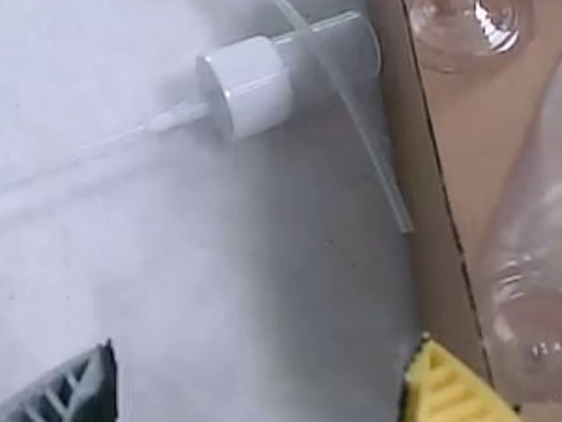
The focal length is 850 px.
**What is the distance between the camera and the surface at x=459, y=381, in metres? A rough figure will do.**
About 0.12 m.

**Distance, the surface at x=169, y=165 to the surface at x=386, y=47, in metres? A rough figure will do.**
They're about 0.05 m apart.

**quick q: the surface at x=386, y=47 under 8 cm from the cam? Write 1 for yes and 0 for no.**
0

